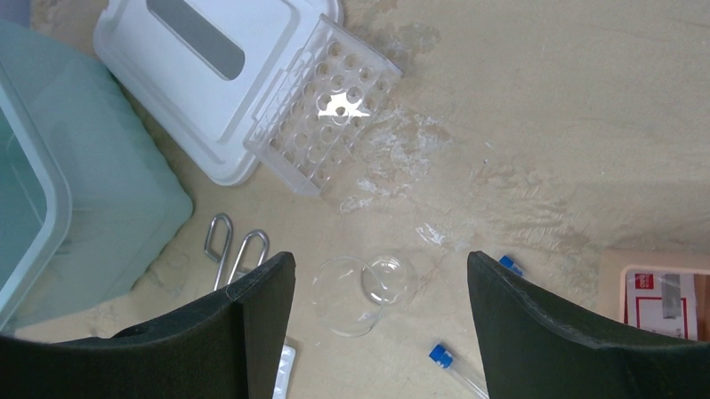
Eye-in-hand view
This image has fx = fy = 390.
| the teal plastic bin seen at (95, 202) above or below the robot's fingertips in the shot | above |
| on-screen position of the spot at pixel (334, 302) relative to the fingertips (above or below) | below |
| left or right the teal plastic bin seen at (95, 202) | left |
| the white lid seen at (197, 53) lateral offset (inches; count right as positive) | -7.5 |
